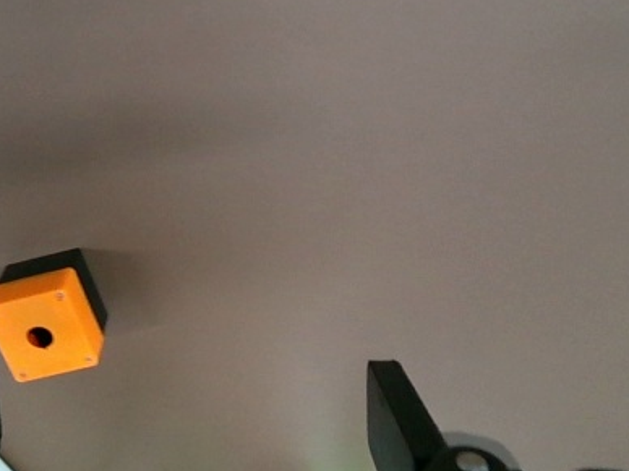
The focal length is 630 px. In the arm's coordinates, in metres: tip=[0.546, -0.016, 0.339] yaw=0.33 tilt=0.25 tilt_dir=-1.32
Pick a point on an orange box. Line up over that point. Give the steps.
Orange box: pixel (44, 318)
Where the gripper would land: (213, 62)
Gap right in the image ≈ -0.136 m
Gap up in the image ≈ -0.191 m
Image right, in the arm's axes = (cos(yaw), sin(yaw)) = (cos(0.33), sin(0.33)) = (0.946, 0.324)
Image up, in the arm's axes = (-sin(yaw), cos(yaw)) = (-0.324, 0.946)
Move = gap right × image right + gap up × image up = -0.136 × (0.946, 0.324) + (-0.191) × (-0.324, 0.946) = (-0.067, -0.225) m
Goal = tip + move = (0.546, -0.016) + (-0.067, -0.225) = (0.479, -0.241) m
Distance to move = √((-0.067)² + (-0.225)²) = 0.235 m
Lined up to begin with (within 0.02 m)? 0.235 ≥ 0.02, so no
